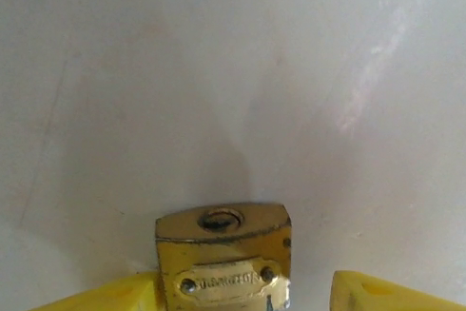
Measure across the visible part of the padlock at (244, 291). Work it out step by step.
True size ≈ 2.7 cm
Edge pixels: (165, 291), (288, 291)
Size in the image = 288 − 165 = 123 px
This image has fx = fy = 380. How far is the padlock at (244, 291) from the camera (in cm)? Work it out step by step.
Distance = focal length × true size / size in the image = 380 × 2.7 / 123 = 8.3 cm
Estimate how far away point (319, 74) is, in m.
0.079
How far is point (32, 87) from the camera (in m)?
0.072
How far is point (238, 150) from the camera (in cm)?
8.4
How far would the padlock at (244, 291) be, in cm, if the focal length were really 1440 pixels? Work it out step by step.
Distance = focal length × true size / size in the image = 1440 × 2.7 / 123 = 31.6 cm
